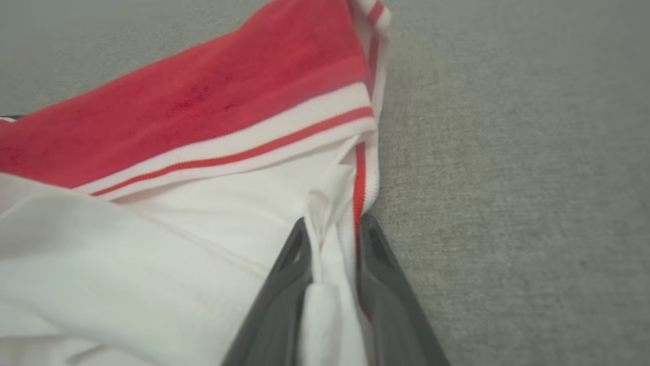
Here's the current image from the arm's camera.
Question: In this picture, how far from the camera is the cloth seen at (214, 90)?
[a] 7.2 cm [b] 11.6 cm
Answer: b

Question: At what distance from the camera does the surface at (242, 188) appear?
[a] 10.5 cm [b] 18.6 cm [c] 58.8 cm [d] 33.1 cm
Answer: a

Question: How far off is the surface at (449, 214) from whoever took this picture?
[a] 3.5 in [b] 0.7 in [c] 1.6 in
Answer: a

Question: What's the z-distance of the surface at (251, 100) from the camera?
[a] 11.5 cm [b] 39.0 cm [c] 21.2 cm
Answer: a

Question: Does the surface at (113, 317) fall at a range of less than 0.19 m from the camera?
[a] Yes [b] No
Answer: a

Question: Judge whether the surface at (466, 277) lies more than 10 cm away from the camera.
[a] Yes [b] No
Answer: b

